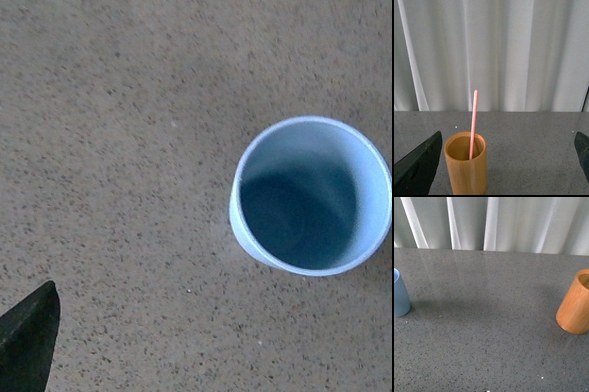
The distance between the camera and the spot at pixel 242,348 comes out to 29 cm.
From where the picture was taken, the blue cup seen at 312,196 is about 29 cm away.
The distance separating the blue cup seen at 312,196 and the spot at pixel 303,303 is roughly 8 cm.
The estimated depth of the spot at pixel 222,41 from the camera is 34 cm.
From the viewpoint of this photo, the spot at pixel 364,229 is 23 cm away.
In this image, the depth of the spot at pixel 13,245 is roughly 30 cm.
